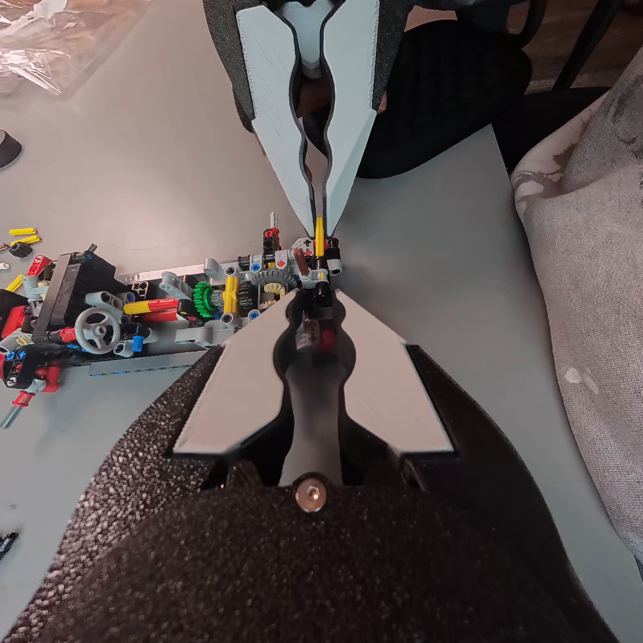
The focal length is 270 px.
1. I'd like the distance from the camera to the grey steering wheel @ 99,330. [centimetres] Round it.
approx. 14 centimetres
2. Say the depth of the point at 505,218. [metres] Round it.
approx. 0.19 metres
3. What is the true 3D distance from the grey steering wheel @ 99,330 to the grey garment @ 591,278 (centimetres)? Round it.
approx. 25 centimetres
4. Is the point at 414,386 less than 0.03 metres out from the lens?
no
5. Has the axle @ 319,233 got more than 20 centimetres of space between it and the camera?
no
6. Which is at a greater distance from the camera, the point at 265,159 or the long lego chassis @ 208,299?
the point at 265,159
